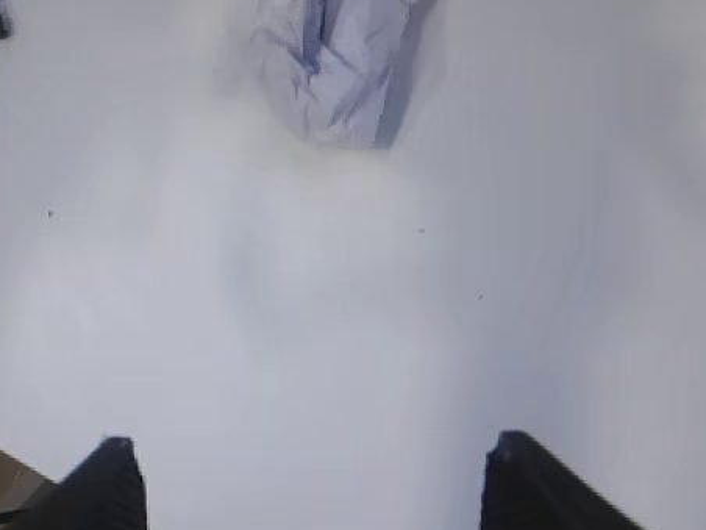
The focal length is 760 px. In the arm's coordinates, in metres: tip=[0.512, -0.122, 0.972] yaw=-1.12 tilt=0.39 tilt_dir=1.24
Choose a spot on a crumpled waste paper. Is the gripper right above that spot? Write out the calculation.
Crumpled waste paper: pixel (341, 30)
Going straight down, the gripper lands at: (432, 293)
Gap right in the picture ≈ -0.030 m
Gap up in the picture ≈ 0.094 m
Picture right, in the arm's axes = (cos(yaw), sin(yaw)) = (cos(-1.12), sin(-1.12)) = (0.436, -0.900)
Picture up, in the arm's axes = (-sin(yaw), cos(yaw)) = (0.900, 0.436)
Move = gap right * picture right + gap up * picture up = -0.030 * (0.436, -0.900) + 0.094 * (0.900, 0.436) = (0.072, 0.068) m
Goal = tip + move = (0.512, -0.122) + (0.072, 0.068) = (0.584, -0.054) m
Length of the move = sqrt(0.072^2 + 0.068^2) = 0.099 m
Lined up (within 0.02 m)? 0.099 >= 0.02, so no
